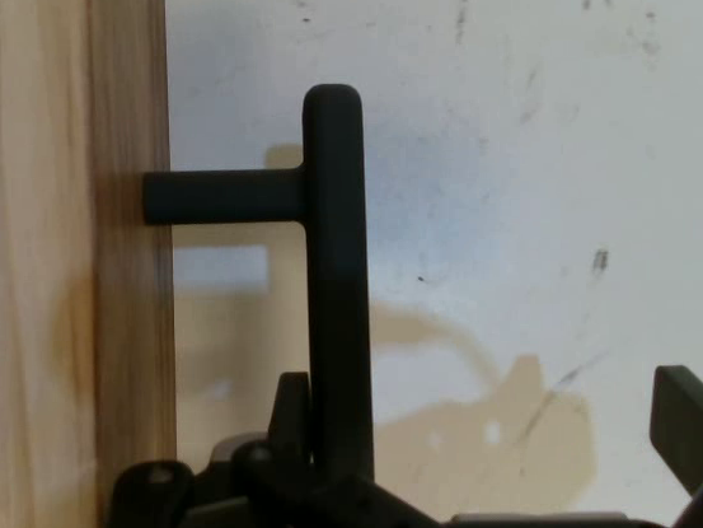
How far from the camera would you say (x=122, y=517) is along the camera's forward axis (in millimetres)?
109

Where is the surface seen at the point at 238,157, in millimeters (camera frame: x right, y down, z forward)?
(-39, -37, 262)

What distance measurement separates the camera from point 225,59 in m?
0.26

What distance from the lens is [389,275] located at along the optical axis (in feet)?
0.87

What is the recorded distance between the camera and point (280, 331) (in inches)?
10.28

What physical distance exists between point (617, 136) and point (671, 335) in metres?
0.07

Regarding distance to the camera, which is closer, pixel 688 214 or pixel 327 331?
pixel 327 331

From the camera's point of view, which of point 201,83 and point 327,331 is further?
point 201,83

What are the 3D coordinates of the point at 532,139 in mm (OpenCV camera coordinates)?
(63, -44, 270)

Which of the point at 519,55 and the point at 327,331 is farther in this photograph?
the point at 519,55

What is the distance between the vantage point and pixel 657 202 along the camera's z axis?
0.27 meters

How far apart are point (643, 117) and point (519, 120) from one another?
0.04 meters

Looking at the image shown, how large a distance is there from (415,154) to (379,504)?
17.6 cm

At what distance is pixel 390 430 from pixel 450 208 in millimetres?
79

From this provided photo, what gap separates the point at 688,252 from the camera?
0.894 ft

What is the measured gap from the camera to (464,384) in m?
0.27

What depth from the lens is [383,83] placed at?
267 millimetres

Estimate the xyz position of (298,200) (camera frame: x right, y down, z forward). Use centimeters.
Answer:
(-1.4, -1.7, 20.1)

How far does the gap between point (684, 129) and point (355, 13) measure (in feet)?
0.40

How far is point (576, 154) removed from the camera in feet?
0.89

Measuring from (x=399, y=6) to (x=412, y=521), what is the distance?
206 mm
